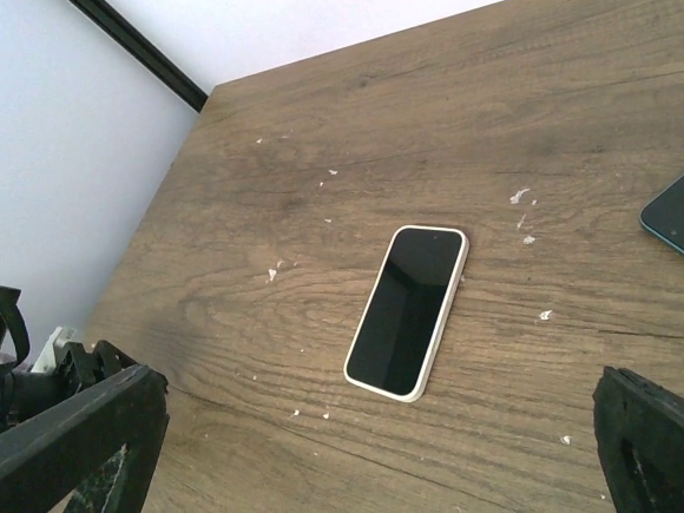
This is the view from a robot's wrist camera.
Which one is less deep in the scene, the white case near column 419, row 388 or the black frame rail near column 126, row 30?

the white case

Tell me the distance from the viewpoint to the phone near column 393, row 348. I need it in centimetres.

37.9 centimetres

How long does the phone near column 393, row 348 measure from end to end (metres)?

0.151 metres

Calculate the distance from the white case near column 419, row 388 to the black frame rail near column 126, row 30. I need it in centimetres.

77.4 centimetres

